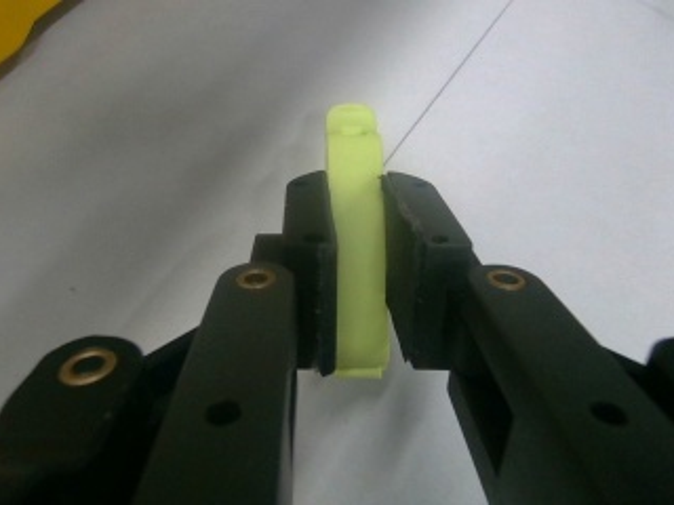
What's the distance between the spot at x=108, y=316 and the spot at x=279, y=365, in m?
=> 0.073
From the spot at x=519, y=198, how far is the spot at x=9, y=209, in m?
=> 0.143
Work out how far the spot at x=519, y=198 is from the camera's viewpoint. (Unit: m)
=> 0.135
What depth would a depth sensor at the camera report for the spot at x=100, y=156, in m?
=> 0.128
